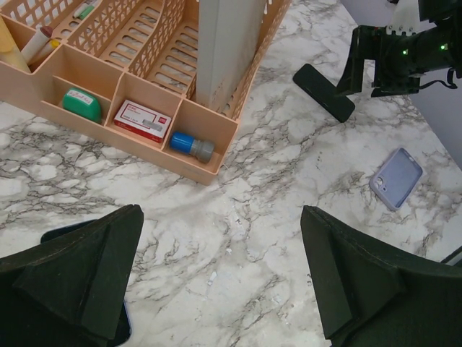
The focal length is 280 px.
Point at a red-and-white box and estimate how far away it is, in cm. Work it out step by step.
Pixel: (148, 123)
Edge pixels: (118, 111), (166, 130)
Size in pixels = √((166 − 118)² + (130 − 111)²) = 52 px
Real size ≈ 7.0 cm
Depth = focal length × real size ÷ size in pixels = 280 × 7.0 ÷ 52 = 37.7 cm
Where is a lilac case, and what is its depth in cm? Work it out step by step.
Pixel: (395, 181)
Edge pixels: (382, 166), (411, 191)
Size in pixels = √((411 − 382)² + (191 − 166)²) = 38 px
Real size ≈ 7.9 cm
Depth = focal length × real size ÷ size in pixels = 280 × 7.9 ÷ 38 = 58.2 cm
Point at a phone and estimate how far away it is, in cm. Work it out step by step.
Pixel: (308, 79)
Edge pixels: (299, 70), (350, 115)
Size in pixels = √((350 − 299)² + (115 − 70)²) = 68 px
Real size ≈ 14.5 cm
Depth = focal length × real size ÷ size in pixels = 280 × 14.5 ÷ 68 = 59.7 cm
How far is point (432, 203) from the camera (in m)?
0.58
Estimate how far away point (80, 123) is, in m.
0.37
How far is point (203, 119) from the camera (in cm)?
39.4
